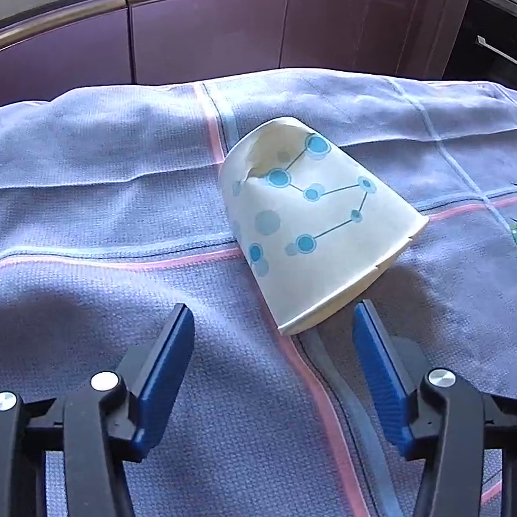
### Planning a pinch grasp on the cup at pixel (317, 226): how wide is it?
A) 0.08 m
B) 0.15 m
A)

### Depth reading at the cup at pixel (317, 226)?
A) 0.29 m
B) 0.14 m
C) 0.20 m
B)

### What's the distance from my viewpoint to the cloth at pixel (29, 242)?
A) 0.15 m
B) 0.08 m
A)

